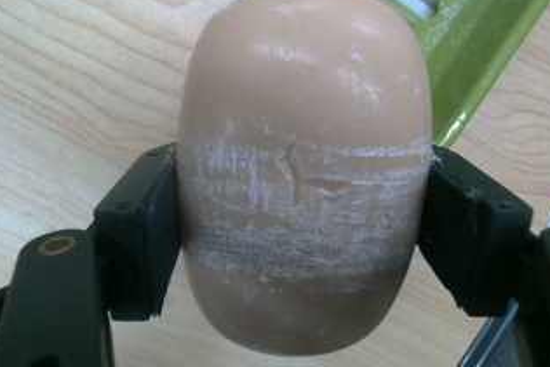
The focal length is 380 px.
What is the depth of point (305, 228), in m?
0.073
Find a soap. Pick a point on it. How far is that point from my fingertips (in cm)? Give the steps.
Where the fingertips would meet: pixel (304, 180), depth ≈ 11.2 cm
Soap: pixel (303, 159), depth ≈ 6.9 cm
Ahead = object depth − fingertip depth = 6.9 − 11.2 = -4.3 cm
Right of the fingertips ≈ -0.3 cm
Down from the fingertips ≈ -0.6 cm
Total distance = √(ahead² + right² + down²) = √((-4.3)² + (-0.3)² + (-0.6)²) = 4.4 cm
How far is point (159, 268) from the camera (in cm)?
7.2
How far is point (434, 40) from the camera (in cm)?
15.8
